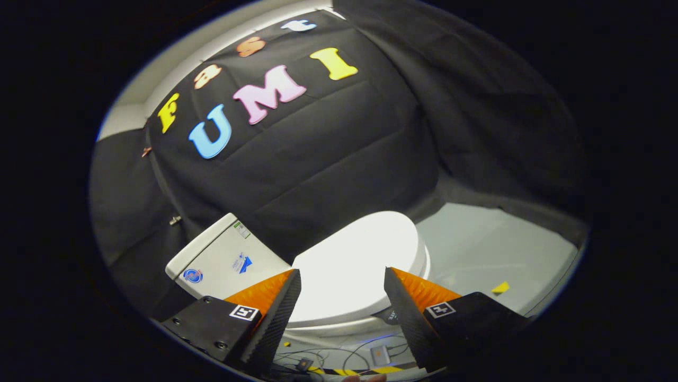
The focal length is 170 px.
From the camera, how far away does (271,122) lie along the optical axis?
744 millimetres

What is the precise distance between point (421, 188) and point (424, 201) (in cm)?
10.0

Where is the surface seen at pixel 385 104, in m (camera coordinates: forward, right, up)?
(0.755, 0.219, 0.552)

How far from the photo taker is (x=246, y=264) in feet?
1.354

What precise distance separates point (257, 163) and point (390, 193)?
0.735m

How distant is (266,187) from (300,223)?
0.965 feet

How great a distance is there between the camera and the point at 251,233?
52.6 cm

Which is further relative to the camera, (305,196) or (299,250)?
(299,250)

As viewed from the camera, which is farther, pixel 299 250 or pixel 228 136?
pixel 299 250

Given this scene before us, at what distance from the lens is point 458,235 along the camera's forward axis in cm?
66.1

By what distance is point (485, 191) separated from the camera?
0.729 metres

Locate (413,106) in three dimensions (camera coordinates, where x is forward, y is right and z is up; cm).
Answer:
(76.5, 38.5, 57.4)

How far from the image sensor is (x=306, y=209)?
36.03 inches

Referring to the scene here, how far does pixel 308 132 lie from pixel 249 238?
1.980 ft

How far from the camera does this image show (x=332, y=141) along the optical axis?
802 mm

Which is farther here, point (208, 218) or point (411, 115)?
point (208, 218)

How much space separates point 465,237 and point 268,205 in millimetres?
1010

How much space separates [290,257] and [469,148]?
127.6cm

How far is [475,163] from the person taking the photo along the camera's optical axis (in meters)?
0.697

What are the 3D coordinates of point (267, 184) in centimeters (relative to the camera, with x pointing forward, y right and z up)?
(84.8, -39.9, 8.3)

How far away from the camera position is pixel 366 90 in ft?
2.370
